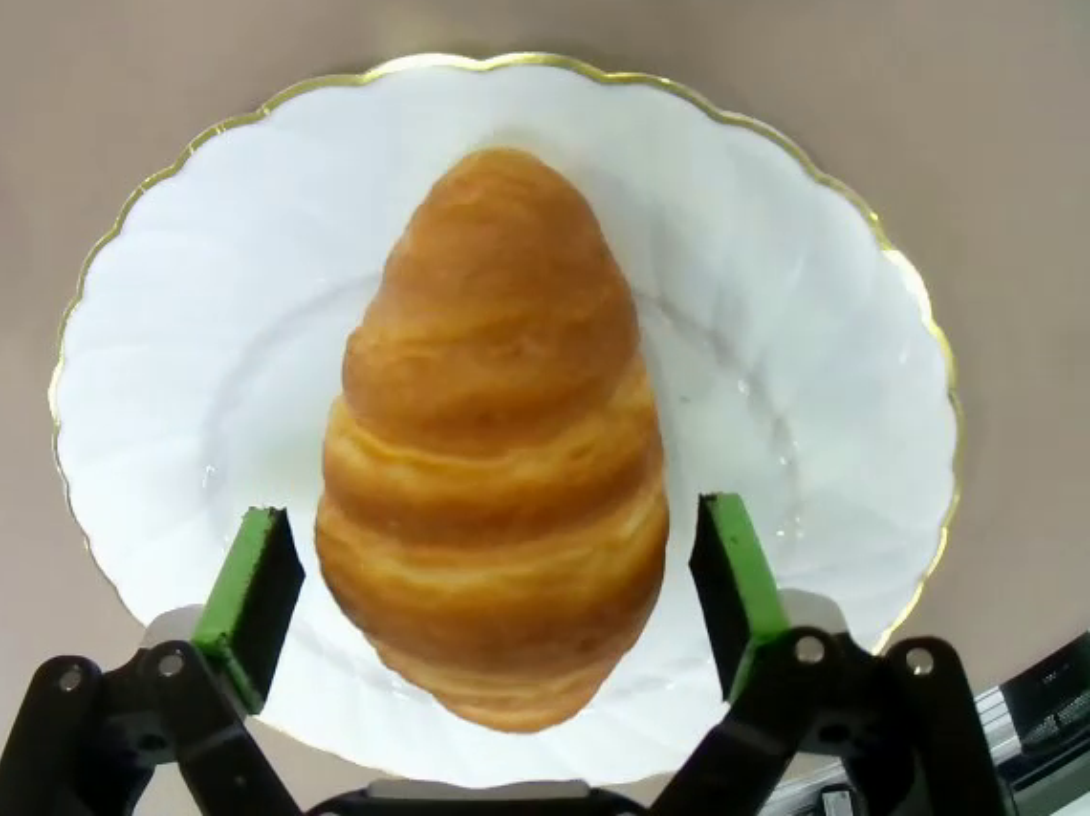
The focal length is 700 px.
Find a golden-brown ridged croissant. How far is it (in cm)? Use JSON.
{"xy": [496, 453], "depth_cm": 10.4}
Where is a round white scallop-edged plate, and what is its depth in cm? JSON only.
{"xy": [784, 339], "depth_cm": 12.8}
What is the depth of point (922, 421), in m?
0.13
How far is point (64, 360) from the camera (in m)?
0.15
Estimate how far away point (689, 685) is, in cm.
17.3
